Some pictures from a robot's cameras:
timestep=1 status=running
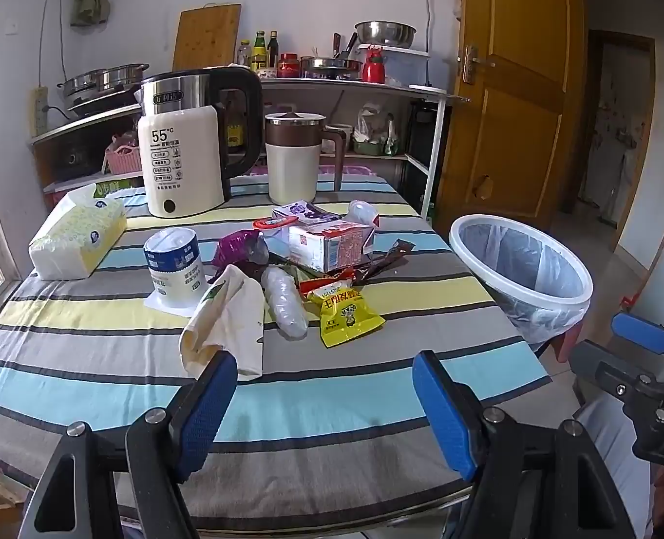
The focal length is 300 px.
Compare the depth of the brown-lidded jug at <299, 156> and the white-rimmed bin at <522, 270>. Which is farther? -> the white-rimmed bin
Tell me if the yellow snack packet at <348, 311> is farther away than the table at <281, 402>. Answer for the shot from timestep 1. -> yes
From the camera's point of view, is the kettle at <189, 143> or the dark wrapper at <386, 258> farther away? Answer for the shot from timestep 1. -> the kettle
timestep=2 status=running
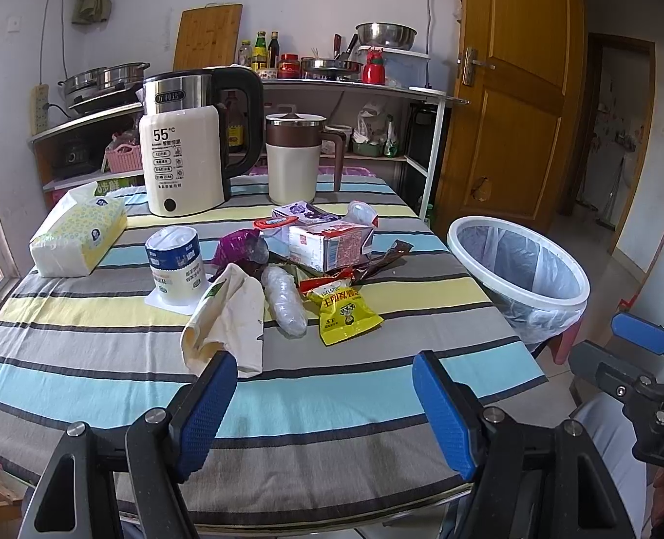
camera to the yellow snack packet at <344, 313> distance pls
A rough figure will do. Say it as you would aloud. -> twenty-four centimetres
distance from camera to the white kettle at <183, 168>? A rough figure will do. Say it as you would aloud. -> thirty-seven centimetres
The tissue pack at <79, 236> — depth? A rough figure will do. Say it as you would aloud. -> twenty-five centimetres
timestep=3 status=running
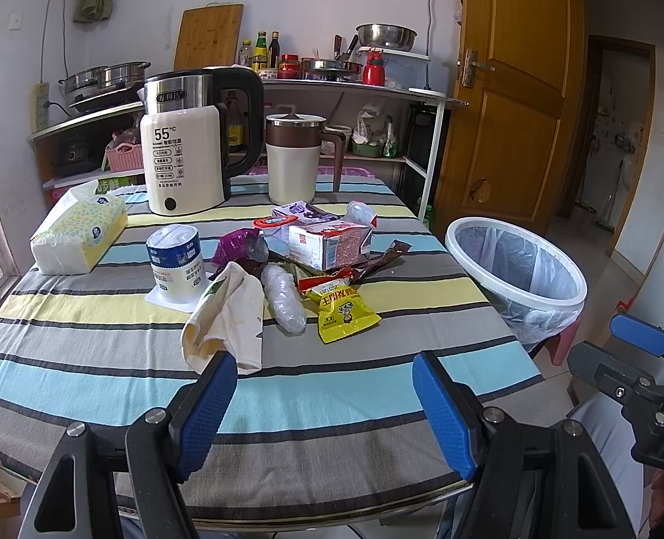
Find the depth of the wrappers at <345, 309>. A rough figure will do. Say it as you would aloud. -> twenty-four centimetres
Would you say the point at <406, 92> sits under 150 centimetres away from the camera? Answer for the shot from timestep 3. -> yes
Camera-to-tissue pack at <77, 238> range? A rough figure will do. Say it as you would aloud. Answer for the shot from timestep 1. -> twenty-five centimetres
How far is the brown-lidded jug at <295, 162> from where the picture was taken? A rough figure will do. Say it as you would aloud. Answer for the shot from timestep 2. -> forty-one centimetres
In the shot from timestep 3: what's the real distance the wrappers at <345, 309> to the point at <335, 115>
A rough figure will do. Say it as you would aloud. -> one hundred thirty-five centimetres
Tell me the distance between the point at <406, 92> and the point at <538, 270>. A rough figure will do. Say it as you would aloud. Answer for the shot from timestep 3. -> seventy-eight centimetres
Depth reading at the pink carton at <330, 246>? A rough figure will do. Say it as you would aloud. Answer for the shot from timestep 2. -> twenty-six centimetres
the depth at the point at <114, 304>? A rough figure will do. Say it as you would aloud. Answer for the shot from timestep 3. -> twenty-four centimetres
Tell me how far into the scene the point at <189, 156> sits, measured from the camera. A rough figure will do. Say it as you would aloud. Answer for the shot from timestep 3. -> thirty-seven centimetres
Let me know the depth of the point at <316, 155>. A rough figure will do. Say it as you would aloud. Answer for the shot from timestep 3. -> forty-two centimetres
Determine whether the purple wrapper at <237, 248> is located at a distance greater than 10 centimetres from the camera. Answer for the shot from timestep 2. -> yes
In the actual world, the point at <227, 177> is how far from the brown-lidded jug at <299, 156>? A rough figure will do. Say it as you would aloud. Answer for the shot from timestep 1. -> thirteen centimetres
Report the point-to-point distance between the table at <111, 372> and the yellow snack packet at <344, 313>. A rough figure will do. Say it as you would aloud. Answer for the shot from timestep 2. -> twenty centimetres
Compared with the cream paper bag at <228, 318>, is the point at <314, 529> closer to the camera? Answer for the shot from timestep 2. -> yes
